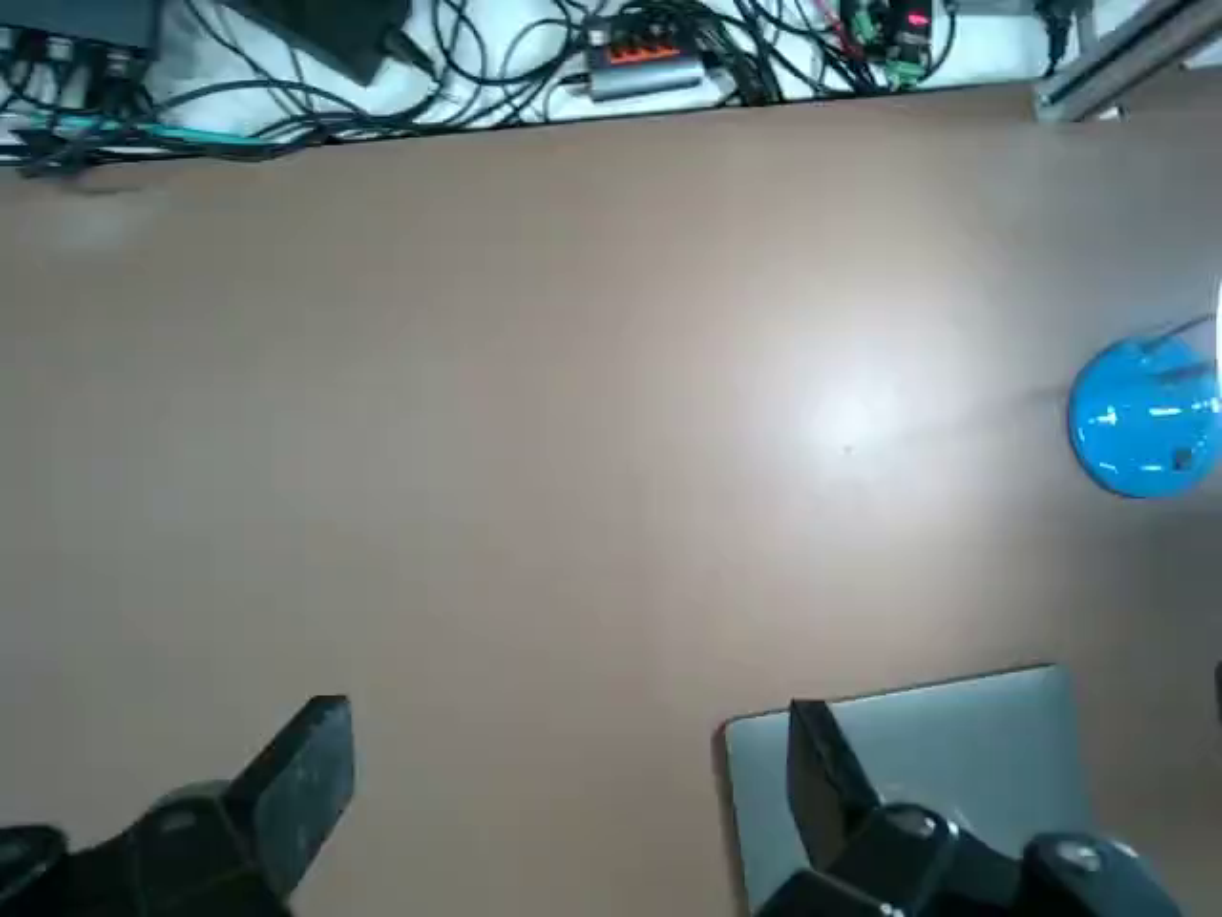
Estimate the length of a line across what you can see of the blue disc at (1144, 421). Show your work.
Physical size ≈ 13.5 cm
Edge pixels: (1144, 341), (1144, 497)
Size in the image = 497 - 341 = 156 px
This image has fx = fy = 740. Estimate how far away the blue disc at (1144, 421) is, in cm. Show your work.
Depth = focal length · physical size / size in the image = 740 · 13.5 / 156 = 64.0 cm
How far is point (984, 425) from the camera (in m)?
0.63
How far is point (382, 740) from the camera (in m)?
0.61
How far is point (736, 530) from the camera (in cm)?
62.3
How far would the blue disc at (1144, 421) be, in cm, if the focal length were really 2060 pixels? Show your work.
Depth = focal length · physical size / size in the image = 2060 · 13.5 / 156 = 178.3 cm
